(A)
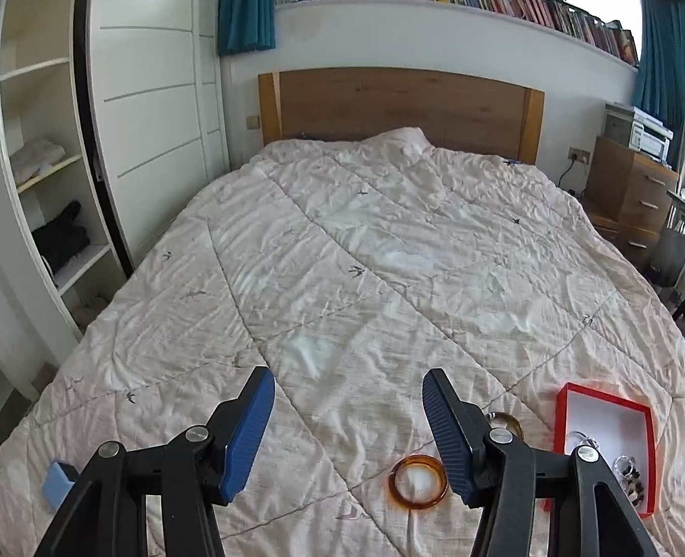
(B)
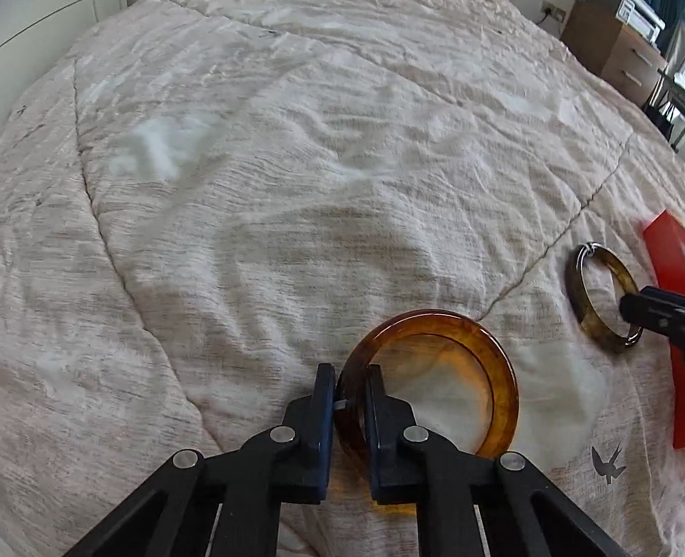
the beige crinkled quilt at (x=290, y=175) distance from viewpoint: 7 inches.
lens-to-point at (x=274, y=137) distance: 7 inches.
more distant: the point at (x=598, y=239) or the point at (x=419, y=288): The point at (x=598, y=239).
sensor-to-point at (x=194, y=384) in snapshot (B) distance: 4 inches.
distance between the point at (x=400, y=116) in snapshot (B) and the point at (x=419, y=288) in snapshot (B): 6 inches.
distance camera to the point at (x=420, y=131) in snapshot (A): 51 inches.
